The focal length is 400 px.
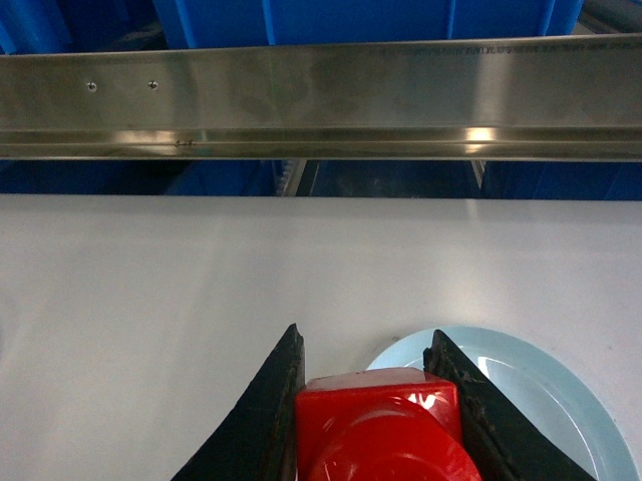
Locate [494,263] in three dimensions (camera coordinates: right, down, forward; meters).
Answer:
(0.157, 0.013, 0.381)

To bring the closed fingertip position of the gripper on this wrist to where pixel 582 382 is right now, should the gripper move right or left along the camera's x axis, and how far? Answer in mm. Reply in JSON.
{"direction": "right", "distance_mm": 169}

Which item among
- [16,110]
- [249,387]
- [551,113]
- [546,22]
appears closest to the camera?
[249,387]

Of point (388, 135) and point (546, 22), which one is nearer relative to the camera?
point (546, 22)

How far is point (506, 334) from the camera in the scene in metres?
0.31

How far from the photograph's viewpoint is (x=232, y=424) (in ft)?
0.22

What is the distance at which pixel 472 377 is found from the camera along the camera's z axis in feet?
0.26

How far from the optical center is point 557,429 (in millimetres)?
275

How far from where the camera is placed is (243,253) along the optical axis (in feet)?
1.35

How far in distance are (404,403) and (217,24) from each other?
322 millimetres

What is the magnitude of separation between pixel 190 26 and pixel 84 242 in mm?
265

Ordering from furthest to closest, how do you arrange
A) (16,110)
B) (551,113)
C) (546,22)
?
(16,110), (551,113), (546,22)

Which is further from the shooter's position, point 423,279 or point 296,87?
point 423,279

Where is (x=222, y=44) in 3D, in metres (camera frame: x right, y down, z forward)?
(-0.084, -0.163, 0.314)

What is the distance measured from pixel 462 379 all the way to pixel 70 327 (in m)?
0.39

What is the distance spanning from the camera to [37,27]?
32.8cm

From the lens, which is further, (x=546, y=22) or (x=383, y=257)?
(x=383, y=257)

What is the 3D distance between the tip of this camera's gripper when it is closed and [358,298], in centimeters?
26.5

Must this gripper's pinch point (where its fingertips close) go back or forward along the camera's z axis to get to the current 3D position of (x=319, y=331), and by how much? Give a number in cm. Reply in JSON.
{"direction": "forward", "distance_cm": 24.4}

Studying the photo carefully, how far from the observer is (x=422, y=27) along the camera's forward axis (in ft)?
0.95

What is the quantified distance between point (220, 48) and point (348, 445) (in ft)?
1.05

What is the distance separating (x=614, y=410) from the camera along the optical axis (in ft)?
0.93

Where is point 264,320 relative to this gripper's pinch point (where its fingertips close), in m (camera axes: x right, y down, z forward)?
(-0.066, 0.040, 0.255)

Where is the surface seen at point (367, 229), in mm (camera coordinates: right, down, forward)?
(41, -21, 420)

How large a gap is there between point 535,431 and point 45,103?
17.39 inches

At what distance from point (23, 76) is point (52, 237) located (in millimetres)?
178

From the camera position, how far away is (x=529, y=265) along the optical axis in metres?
0.38
